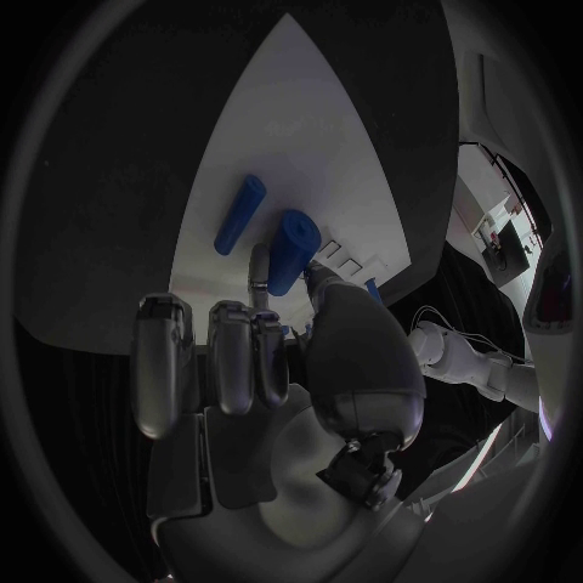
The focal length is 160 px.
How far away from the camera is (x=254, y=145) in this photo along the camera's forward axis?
2.92 inches

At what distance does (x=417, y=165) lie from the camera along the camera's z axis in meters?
0.10

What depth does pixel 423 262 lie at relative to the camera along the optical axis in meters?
0.33

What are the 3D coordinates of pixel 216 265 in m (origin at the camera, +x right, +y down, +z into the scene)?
(-0.063, -0.019, 0.139)

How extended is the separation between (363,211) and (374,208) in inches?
0.49

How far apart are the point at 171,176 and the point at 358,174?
0.413 ft

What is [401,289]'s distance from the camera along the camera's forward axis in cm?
46.3

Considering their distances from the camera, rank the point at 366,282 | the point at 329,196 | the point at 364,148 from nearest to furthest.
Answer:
the point at 364,148
the point at 329,196
the point at 366,282

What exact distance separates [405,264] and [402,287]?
0.666 ft

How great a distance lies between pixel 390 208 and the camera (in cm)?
14.1

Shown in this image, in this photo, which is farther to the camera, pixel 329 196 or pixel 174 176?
pixel 329 196

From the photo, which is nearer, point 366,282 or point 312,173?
point 312,173

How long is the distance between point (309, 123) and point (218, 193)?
63 millimetres

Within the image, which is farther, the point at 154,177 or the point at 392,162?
the point at 392,162

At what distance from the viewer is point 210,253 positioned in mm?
126

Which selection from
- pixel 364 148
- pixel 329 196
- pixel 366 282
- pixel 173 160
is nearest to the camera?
pixel 173 160

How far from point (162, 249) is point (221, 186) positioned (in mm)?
71

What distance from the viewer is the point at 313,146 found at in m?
0.08

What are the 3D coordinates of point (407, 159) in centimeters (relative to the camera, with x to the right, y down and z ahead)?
(10.2, -8.9, 9.9)

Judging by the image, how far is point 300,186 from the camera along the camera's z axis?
0.10 metres

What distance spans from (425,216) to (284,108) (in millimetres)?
222

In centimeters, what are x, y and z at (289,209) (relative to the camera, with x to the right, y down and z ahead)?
(0.2, -4.8, 11.5)

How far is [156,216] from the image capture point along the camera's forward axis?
0.09m
